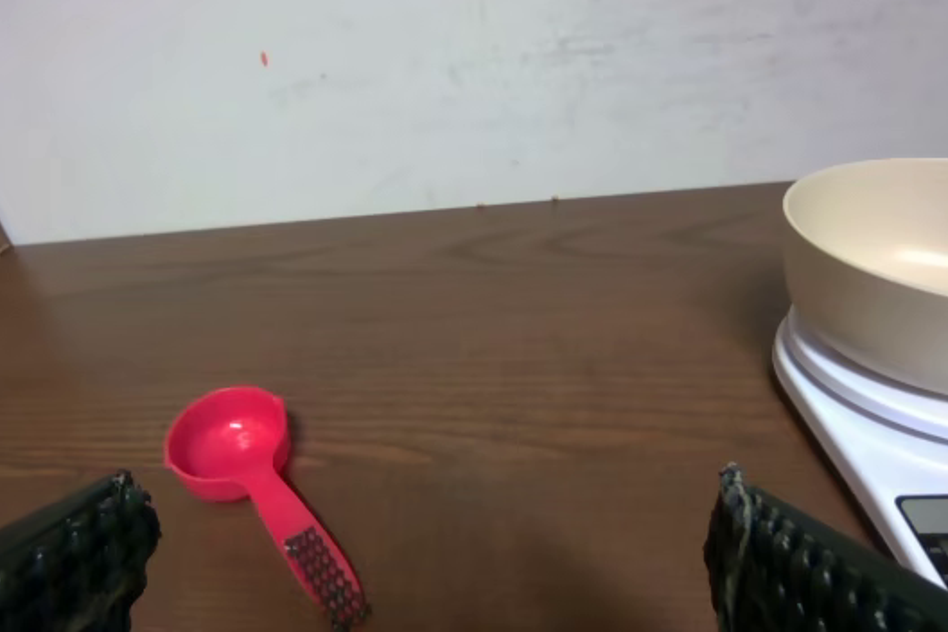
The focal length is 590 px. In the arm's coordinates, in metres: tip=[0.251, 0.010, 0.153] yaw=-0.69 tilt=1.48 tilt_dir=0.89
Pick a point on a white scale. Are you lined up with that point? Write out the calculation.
White scale: at (911, 442)
Spot straight below the gripper: below the picture
Gap right in the picture ≈ 0.206 m
Gap up in the picture ≈ 0.132 m
Picture right, in the arm's axes = (cos(yaw), sin(yaw)) = (cos(-0.69), sin(-0.69)) = (0.771, -0.637)
Picture up, in the arm's axes = (-sin(yaw), cos(yaw)) = (0.637, 0.771)
Move = gap right × picture right + gap up × picture up = 0.206 × (0.771, -0.637) + 0.132 × (0.637, 0.771) = (0.243, -0.029) m
Target = tip + move = (0.251, 0.010) + (0.243, -0.029) = (0.494, -0.019) m
Distance to move = √(0.243² + (-0.029)²) = 0.245 m
Lined up (within 0.02 m)? 0.245 ≥ 0.02, so no
